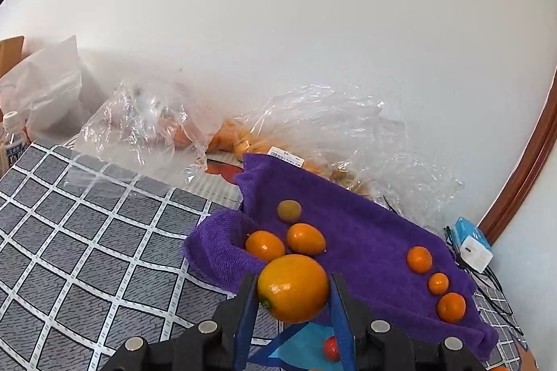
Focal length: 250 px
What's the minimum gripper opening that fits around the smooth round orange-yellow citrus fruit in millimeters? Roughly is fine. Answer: 32 millimetres
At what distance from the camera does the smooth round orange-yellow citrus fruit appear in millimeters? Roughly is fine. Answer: 102 millimetres
